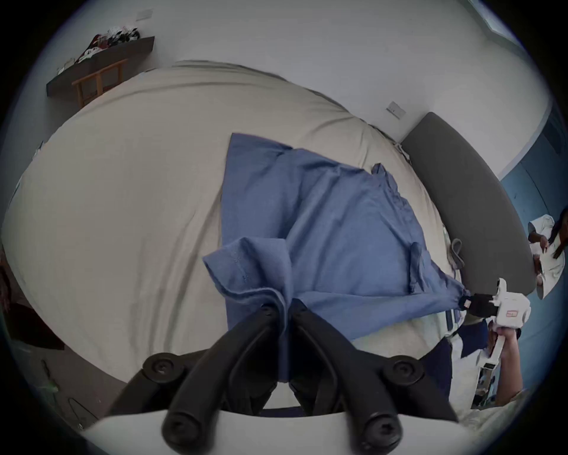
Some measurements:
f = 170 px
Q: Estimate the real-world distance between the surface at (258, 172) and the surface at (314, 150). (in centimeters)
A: 22.3cm
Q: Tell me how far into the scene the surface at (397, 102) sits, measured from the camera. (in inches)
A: 35.2in from the camera.
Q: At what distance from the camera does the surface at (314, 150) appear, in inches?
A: Looks like 17.5in.
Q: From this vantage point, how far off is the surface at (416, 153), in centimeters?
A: Depth: 100.0cm.
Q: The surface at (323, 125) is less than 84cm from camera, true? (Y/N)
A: Y
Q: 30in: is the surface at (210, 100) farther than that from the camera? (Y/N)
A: N
